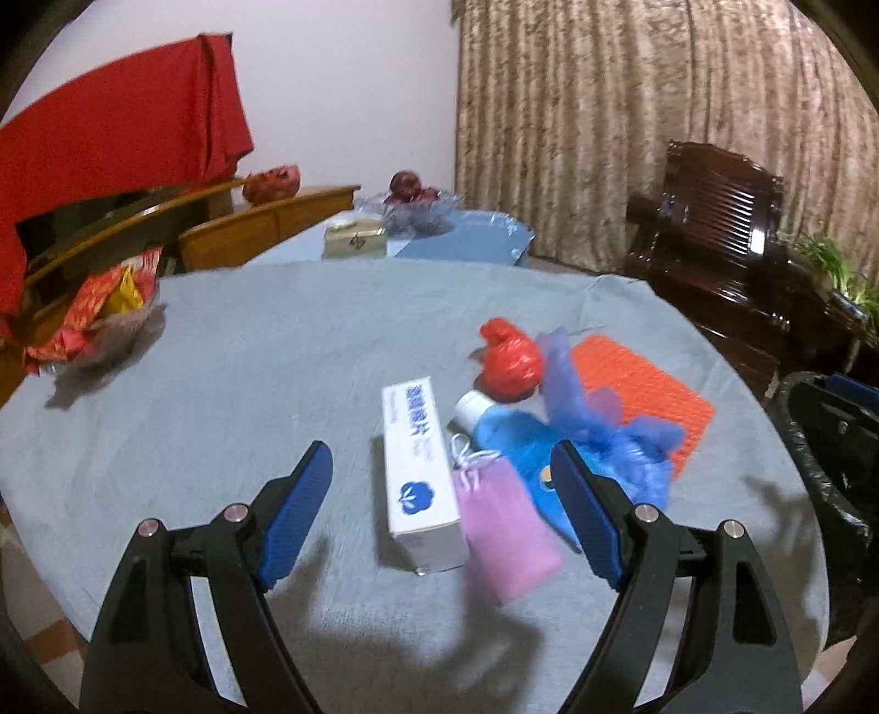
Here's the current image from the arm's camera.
[request] Estimate the distance from the camera to the grey-blue cloth located at 267,360. (Unit: cm)
[reply] roughly 33.2 cm
[request] How wide must the gripper open to fit around the white box (cm)?
[reply] roughly 3.1 cm
